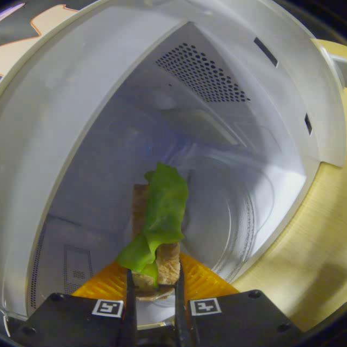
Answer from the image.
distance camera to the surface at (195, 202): 221 mm
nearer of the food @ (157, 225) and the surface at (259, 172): The food @ (157, 225)
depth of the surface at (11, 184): 37 mm
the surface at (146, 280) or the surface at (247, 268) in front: The surface at (146, 280)
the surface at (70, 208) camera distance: 246 mm
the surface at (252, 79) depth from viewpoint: 76 mm
